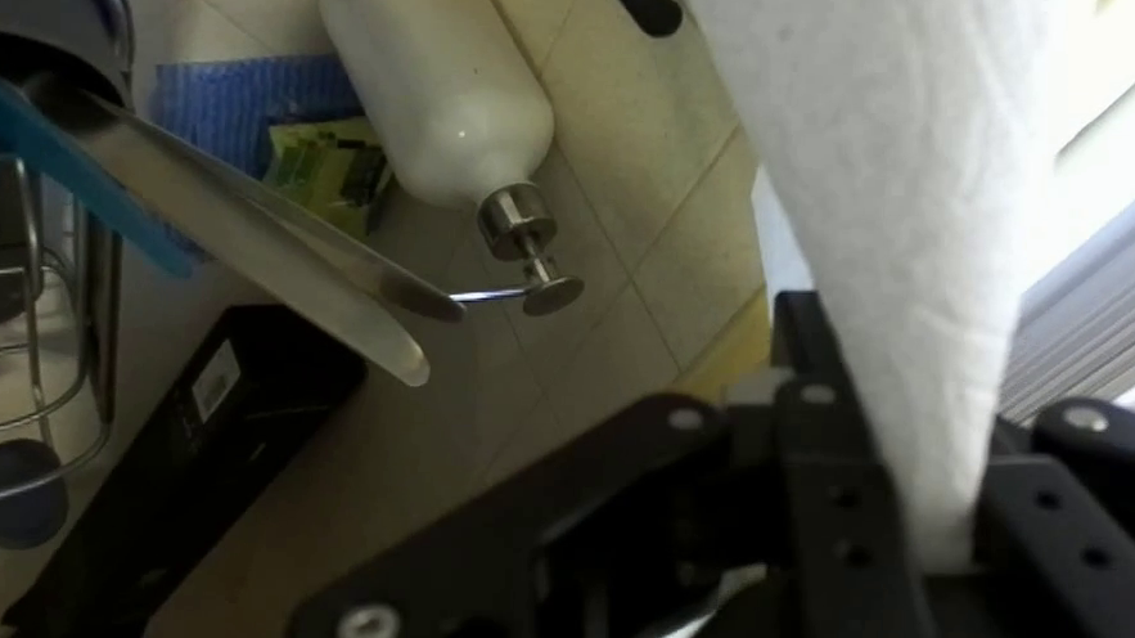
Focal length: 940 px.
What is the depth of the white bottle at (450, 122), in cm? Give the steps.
Actual span: about 7.8 cm
Edges: (385, 154), (537, 81)
Apparent span = sqrt((537 - 385)^2 + (154 - 81)^2) = 169 px
Depth = focal length * actual span / apparent span = 940 * 7.8 / 169 = 43.4 cm
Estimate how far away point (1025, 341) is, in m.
0.278
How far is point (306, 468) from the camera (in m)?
0.811
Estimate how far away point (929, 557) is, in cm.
10.8
